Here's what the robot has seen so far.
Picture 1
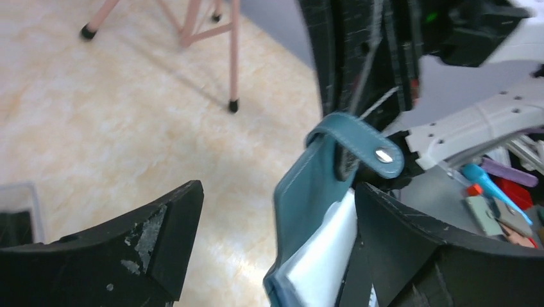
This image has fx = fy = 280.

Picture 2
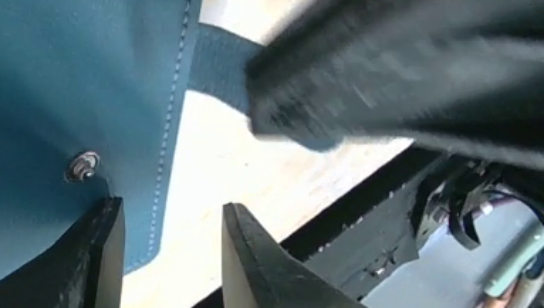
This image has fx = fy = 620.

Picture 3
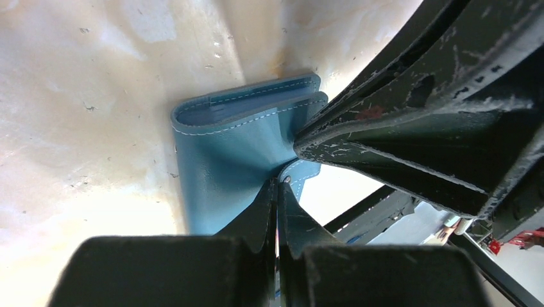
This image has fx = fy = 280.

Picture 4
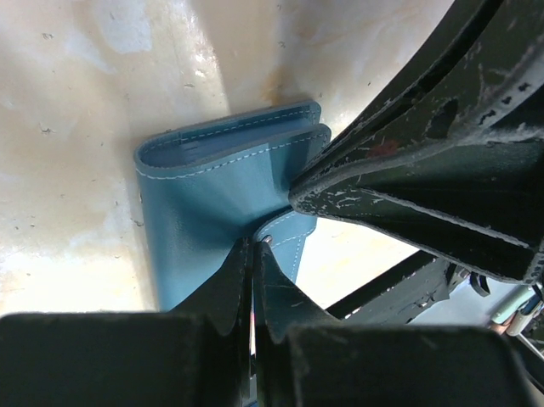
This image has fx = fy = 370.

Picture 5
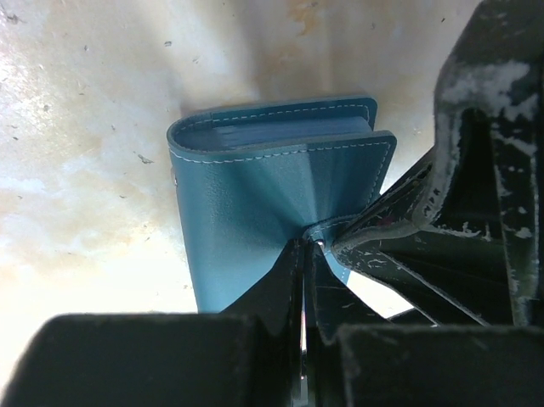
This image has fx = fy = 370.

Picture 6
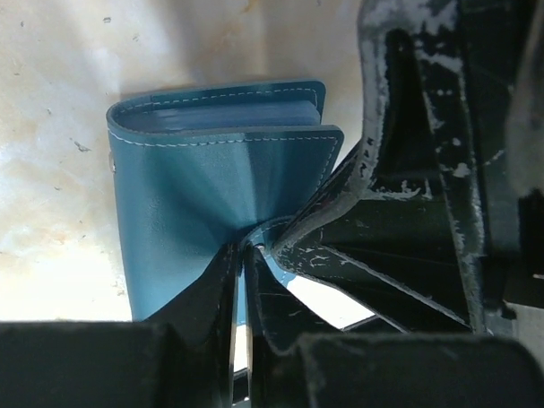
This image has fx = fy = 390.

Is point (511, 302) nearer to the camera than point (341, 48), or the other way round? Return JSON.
{"estimate": "point (511, 302)"}
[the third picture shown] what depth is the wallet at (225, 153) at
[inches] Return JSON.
{"estimate_in": 5.0}
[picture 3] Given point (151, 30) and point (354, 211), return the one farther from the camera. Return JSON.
{"estimate": "point (354, 211)"}
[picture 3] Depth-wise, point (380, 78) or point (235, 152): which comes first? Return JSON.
{"estimate": "point (380, 78)"}
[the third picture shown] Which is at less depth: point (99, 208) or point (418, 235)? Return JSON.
{"estimate": "point (99, 208)"}
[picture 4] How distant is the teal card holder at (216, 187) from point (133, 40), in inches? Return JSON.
{"estimate_in": 2.0}
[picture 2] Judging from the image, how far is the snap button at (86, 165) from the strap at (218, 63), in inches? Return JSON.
{"estimate_in": 1.5}
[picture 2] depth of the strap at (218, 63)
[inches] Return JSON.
{"estimate_in": 5.7}
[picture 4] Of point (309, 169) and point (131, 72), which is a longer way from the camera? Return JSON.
{"estimate": "point (309, 169)"}
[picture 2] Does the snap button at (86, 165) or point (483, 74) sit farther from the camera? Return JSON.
{"estimate": "snap button at (86, 165)"}
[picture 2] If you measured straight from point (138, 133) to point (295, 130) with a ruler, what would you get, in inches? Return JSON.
{"estimate_in": 1.6}
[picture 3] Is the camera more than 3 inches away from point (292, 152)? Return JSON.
{"estimate": true}
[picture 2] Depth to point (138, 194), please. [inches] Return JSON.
{"estimate_in": 5.9}
